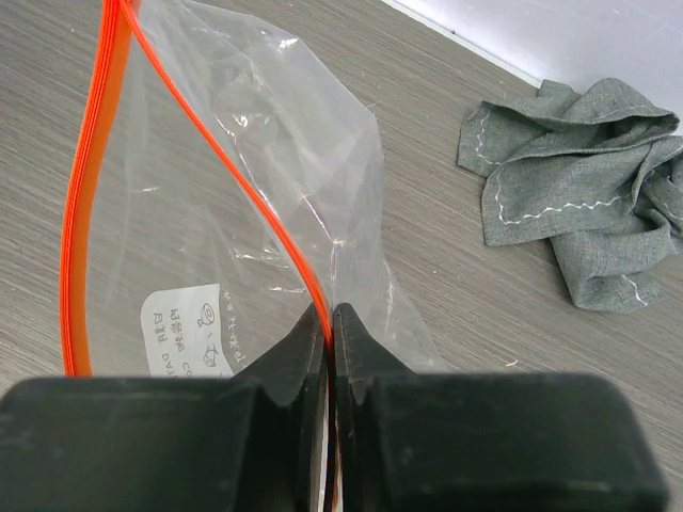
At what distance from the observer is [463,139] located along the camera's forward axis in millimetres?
421

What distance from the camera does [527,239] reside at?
380 mm

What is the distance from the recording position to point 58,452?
0.101ft

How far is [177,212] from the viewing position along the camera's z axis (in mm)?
346

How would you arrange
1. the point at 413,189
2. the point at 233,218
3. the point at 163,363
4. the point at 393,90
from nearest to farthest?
the point at 163,363 → the point at 233,218 → the point at 413,189 → the point at 393,90

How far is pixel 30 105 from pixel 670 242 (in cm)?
58.4

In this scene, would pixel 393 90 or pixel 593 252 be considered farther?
pixel 393 90

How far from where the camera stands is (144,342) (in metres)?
0.310

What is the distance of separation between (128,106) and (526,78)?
1.373 ft

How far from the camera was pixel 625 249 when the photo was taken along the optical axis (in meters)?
0.374

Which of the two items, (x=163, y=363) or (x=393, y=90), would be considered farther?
(x=393, y=90)

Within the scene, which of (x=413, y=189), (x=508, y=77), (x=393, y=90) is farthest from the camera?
(x=508, y=77)

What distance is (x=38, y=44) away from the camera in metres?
0.367

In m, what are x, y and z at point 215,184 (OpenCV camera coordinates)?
(-0.103, -0.066, 0.359)

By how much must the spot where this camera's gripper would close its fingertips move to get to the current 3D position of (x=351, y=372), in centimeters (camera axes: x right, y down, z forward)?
(0.5, 0.4, -6.6)

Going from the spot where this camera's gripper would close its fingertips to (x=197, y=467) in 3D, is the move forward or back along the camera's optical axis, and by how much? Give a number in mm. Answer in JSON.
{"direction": "back", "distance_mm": 117}

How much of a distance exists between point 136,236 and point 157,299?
0.055m

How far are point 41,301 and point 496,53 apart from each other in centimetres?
51.2

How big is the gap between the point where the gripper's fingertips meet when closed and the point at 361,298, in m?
0.196

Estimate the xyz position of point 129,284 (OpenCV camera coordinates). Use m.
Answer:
(-0.159, 0.018, 0.322)

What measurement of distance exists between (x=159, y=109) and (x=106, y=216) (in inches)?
4.29

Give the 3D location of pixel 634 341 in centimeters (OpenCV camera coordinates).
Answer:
(28.0, 7.6, 38.8)

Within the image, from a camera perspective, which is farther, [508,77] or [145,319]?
[508,77]

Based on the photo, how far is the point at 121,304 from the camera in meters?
0.315

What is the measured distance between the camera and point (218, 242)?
34.3 centimetres

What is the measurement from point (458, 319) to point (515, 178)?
158 mm

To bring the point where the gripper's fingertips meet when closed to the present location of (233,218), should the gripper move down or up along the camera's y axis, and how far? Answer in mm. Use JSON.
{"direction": "up", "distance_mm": 54}
